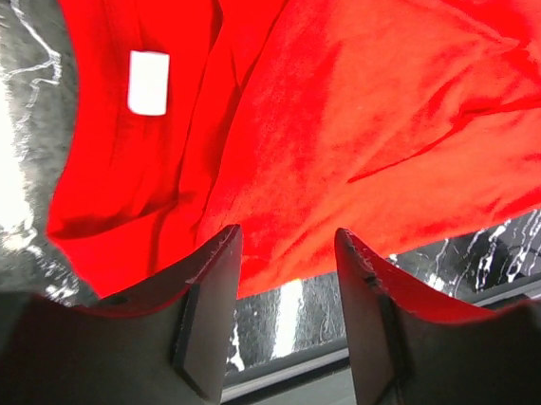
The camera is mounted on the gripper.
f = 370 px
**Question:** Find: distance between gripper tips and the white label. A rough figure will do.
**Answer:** Approx. 86 millimetres

